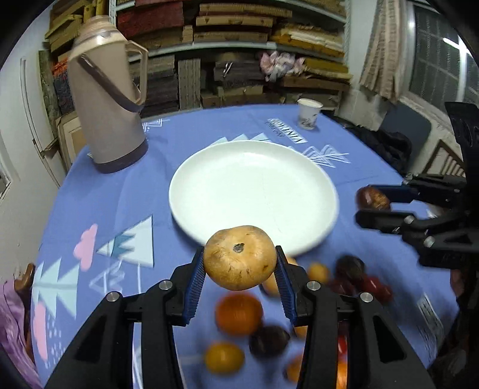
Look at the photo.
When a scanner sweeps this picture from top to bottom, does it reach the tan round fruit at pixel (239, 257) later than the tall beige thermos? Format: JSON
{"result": "yes"}
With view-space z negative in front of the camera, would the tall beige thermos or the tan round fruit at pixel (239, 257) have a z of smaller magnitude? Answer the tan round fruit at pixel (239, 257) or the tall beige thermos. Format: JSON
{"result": "the tan round fruit"}
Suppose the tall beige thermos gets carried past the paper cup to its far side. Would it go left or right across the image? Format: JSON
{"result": "right"}
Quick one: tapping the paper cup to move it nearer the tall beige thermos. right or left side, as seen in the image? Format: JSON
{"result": "right"}
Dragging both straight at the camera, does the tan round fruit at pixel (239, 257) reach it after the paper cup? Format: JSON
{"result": "no"}
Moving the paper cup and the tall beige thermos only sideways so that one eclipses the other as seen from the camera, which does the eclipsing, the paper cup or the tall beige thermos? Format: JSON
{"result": "the tall beige thermos"}
